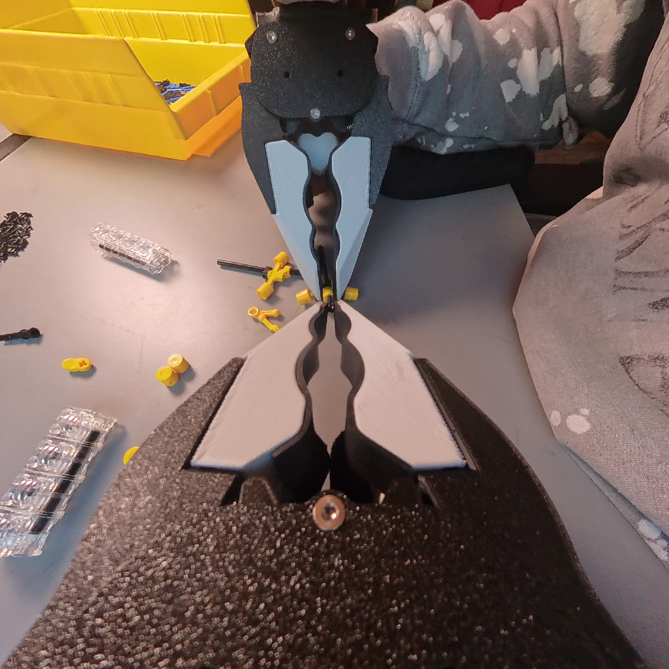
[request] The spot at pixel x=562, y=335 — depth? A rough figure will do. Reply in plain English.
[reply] The spot at pixel x=562, y=335 appears at a camera distance of 0.16 m.
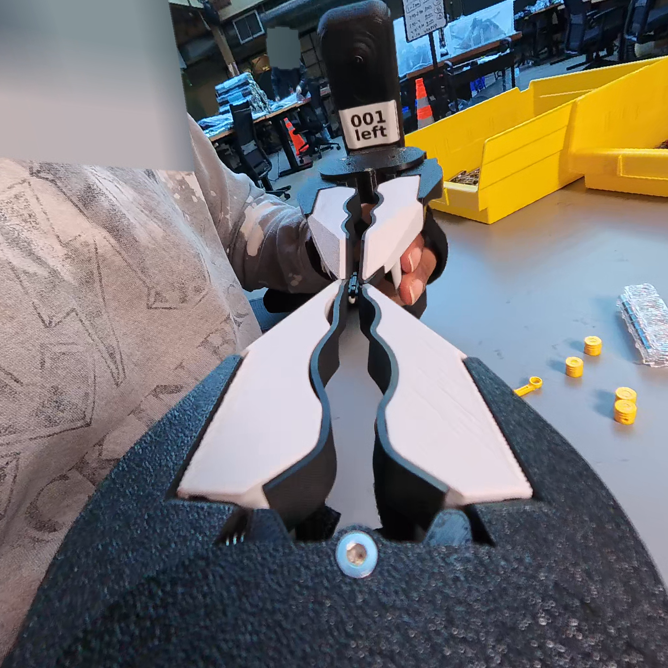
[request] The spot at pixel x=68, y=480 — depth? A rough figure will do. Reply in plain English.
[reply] The spot at pixel x=68, y=480 appears at a camera distance of 0.20 m.
